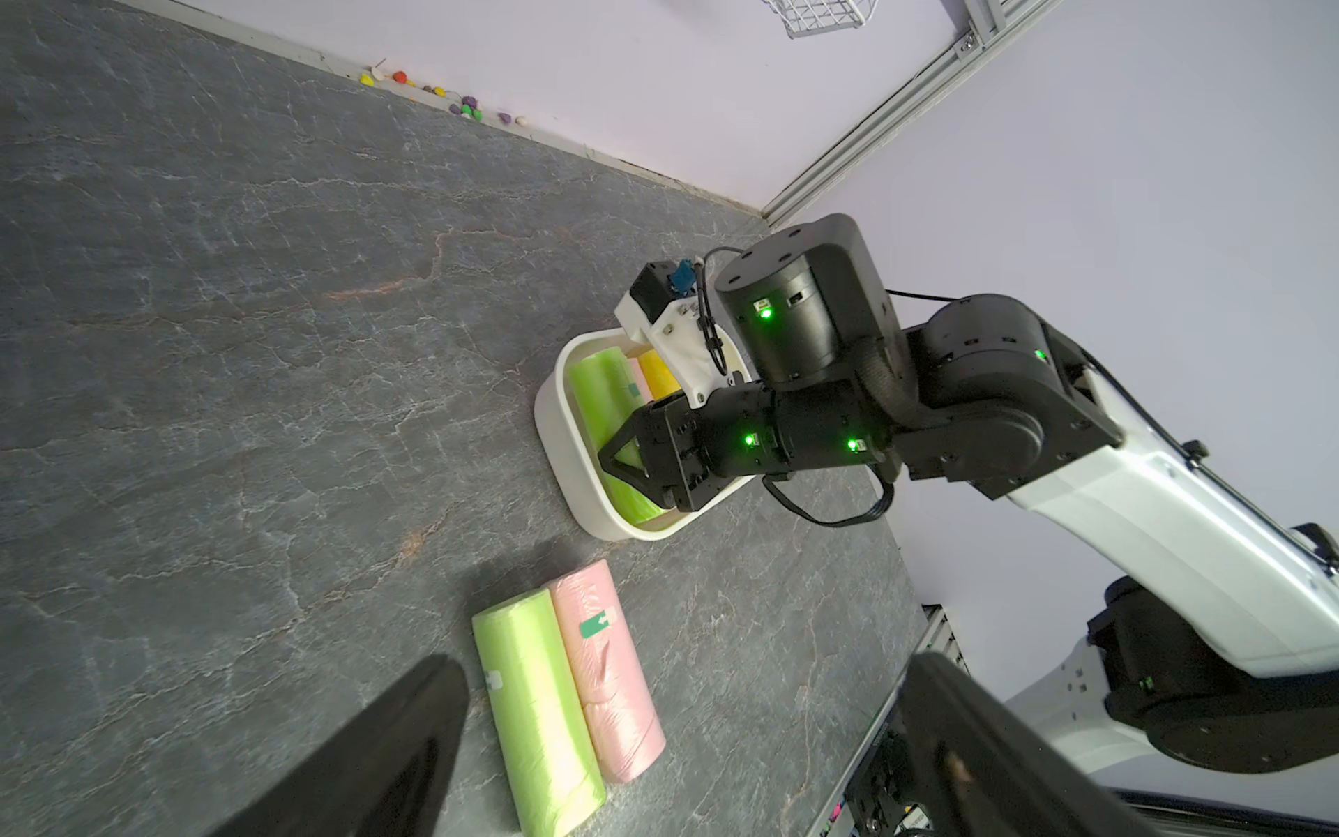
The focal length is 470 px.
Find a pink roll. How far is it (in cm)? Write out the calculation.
Position in the image: (621, 719)
Edge pixels: (576, 683), (639, 662)
Apparent size = √((639 - 576)² + (683 - 662)²) = 66 px
Real size ≈ 4.6 cm
Distance = focal length · real size / apparent size = 470 · 4.6 / 66 = 32.8 cm
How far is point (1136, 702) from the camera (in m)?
0.29
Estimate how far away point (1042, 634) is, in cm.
70.5
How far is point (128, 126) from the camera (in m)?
0.28
